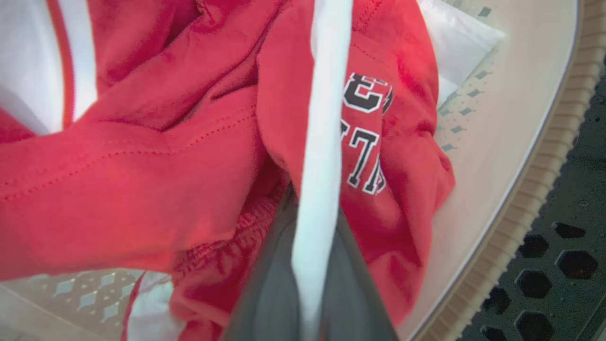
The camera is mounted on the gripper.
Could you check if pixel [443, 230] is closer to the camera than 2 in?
No
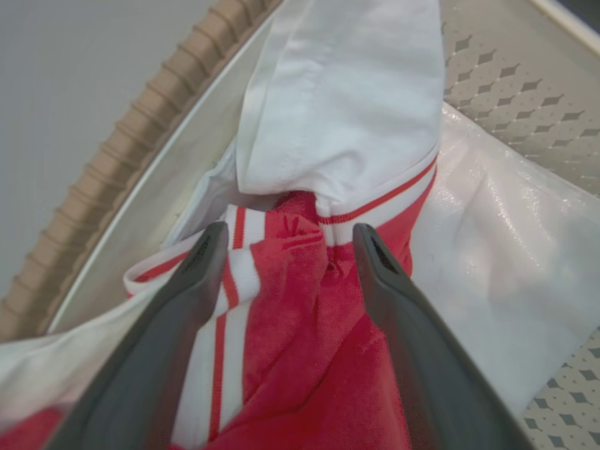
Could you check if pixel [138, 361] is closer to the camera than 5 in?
Yes
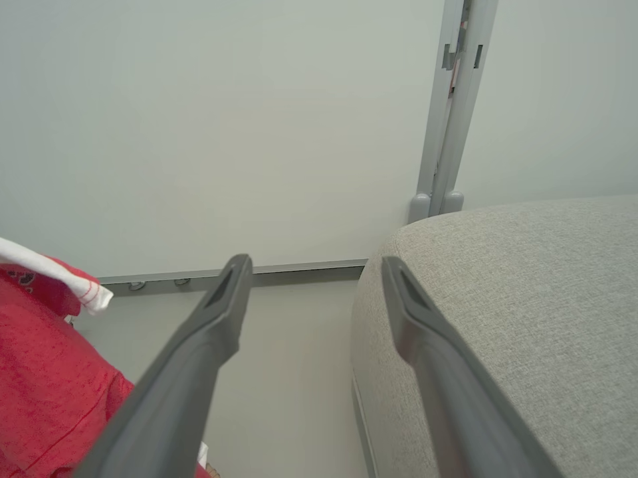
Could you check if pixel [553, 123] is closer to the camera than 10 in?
No
